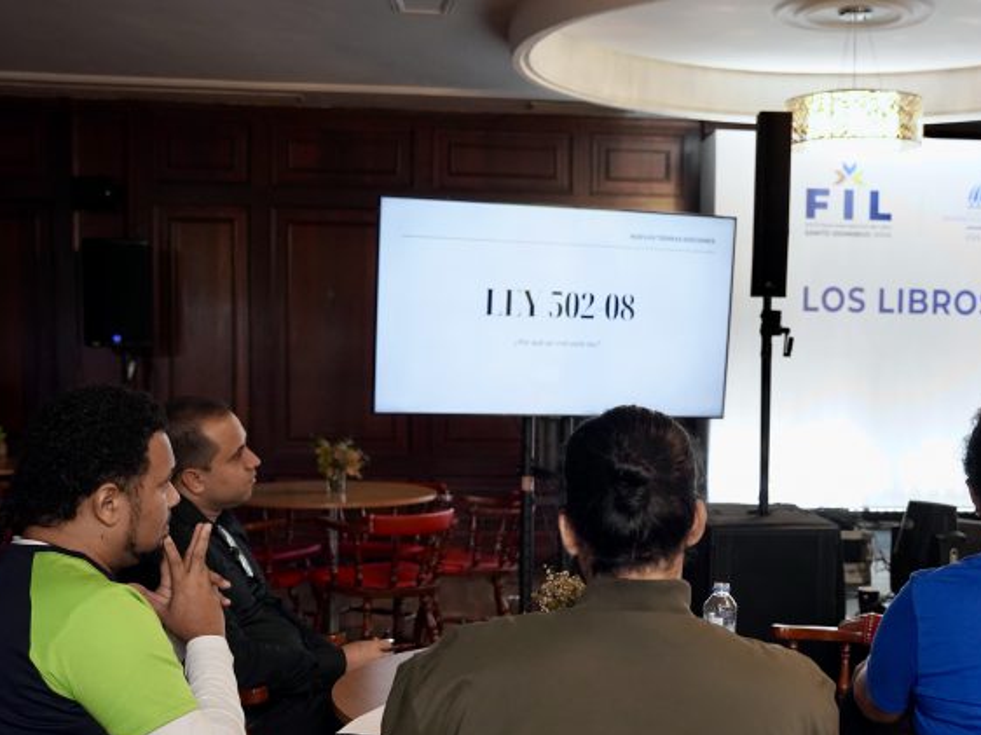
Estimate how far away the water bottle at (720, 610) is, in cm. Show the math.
Endpoints: (724, 582), (724, 628)
Actual size ≈ 11.4 cm
Size in pixels = 628 - 582 = 46 px
Focal length ≈ 1230 px
Distance = focal length * actual size / size in pixels = 1230 * 11.4 / 46 = 304.8 cm
